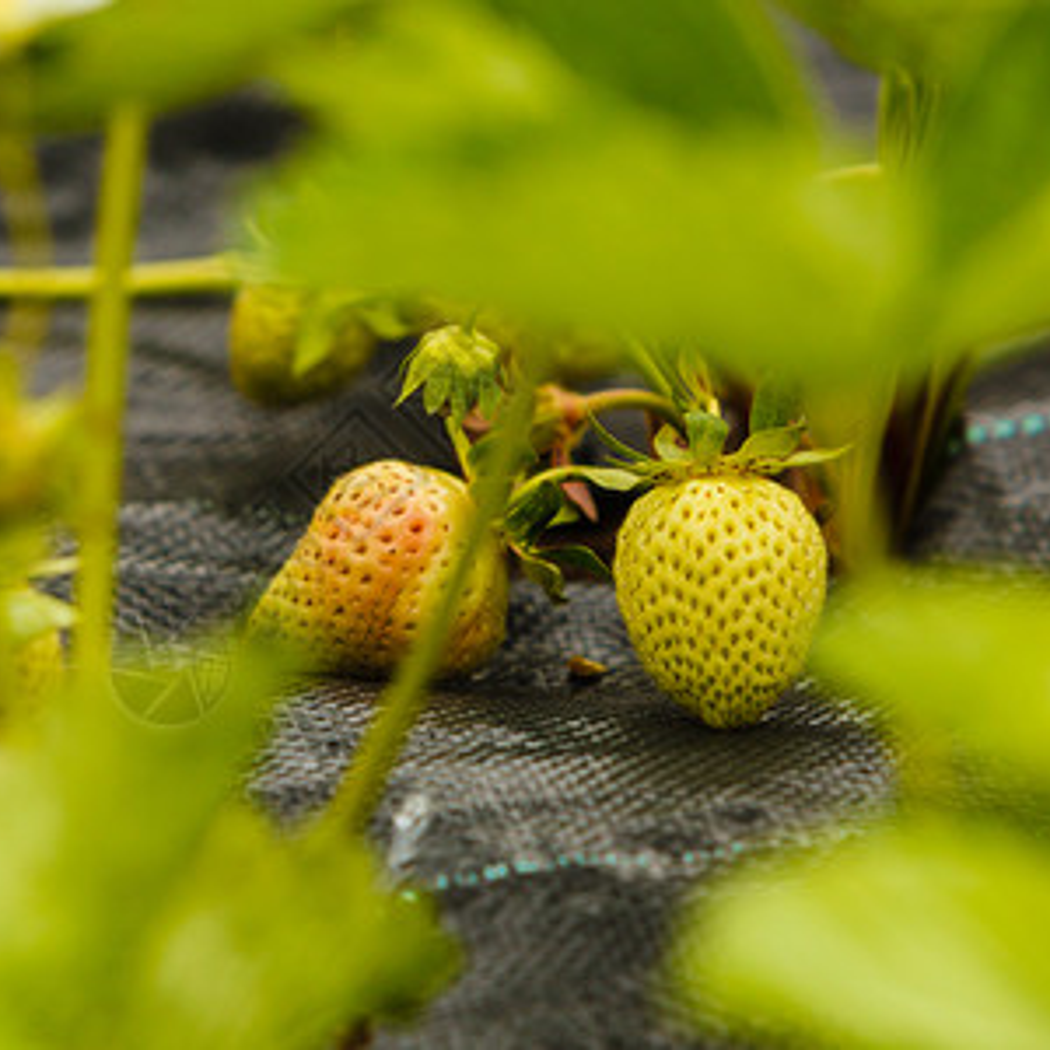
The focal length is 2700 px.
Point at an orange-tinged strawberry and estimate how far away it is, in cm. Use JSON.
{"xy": [386, 575], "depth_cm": 35.3}
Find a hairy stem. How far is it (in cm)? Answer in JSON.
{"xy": [110, 390], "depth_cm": 23.1}
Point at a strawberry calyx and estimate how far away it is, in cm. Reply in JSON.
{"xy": [701, 453], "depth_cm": 34.2}
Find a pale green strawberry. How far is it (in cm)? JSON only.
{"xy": [719, 565], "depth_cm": 32.9}
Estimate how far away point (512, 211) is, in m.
0.18
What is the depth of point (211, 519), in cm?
41.3
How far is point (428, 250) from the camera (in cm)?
18.5
